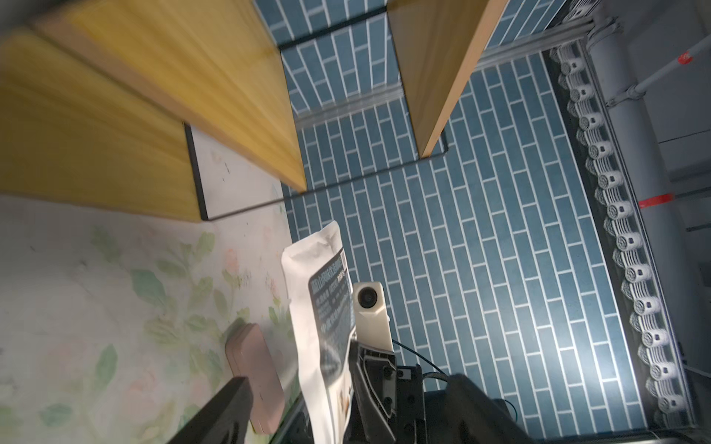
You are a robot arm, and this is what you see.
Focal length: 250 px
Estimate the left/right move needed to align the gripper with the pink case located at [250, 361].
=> 15.1 cm to the left
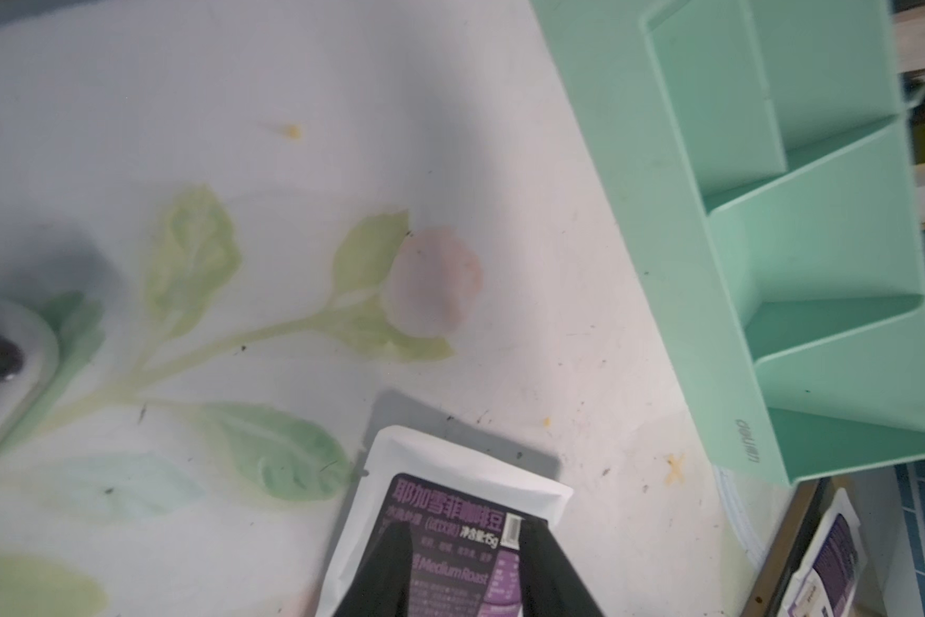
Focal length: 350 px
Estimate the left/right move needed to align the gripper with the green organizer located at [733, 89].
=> 11.3 cm to the right
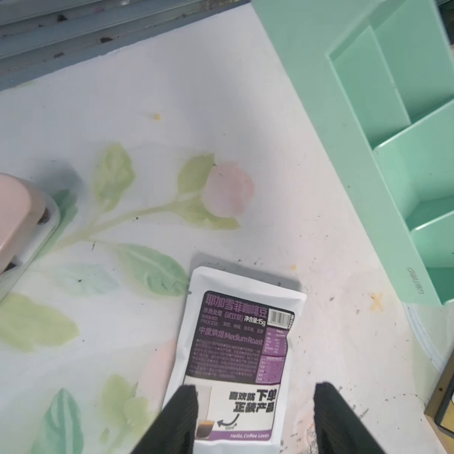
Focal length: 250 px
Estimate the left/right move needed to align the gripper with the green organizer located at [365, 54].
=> 8.8 cm to the right
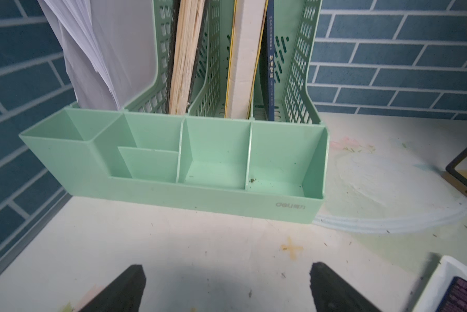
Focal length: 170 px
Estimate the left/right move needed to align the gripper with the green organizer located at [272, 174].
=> 6.4 cm to the right
